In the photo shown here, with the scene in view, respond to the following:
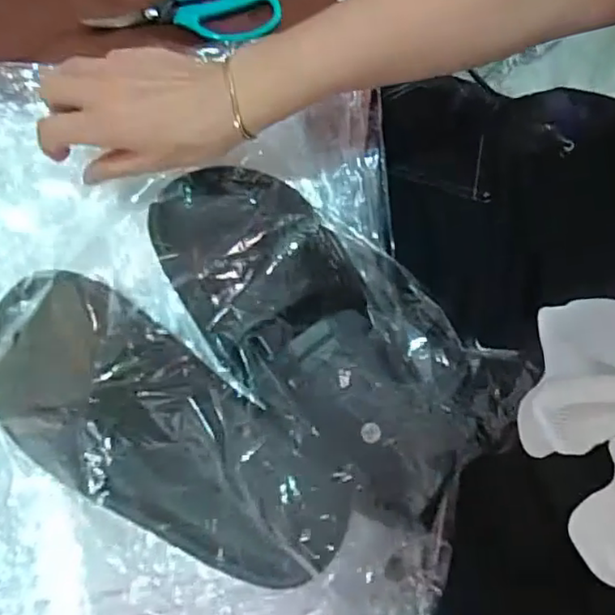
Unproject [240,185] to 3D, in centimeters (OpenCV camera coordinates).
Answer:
(-4.2, -8.8, 42.6)

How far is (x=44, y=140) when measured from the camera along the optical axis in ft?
1.37

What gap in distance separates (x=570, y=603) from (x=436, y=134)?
346 mm

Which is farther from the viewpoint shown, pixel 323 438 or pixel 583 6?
pixel 323 438

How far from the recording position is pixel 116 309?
0.45m

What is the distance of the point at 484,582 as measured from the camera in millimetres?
471

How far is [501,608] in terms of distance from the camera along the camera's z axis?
1.514ft

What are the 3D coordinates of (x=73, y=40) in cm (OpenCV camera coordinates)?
(-18.1, -21.6, 49.1)

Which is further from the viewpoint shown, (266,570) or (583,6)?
(266,570)

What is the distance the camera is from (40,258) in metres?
0.47

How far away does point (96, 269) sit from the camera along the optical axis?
46.5 centimetres

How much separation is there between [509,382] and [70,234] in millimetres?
326

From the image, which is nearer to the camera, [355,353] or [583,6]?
[583,6]

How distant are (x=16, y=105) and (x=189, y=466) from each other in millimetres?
277

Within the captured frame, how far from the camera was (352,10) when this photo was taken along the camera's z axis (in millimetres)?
339

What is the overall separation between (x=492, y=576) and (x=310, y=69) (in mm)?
377

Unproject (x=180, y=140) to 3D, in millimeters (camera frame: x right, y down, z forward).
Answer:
(-76, -108, 389)

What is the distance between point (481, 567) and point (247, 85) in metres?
0.38

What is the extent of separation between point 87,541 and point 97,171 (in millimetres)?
245

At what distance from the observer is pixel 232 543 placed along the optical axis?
40.6 centimetres

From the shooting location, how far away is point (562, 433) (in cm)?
29.1
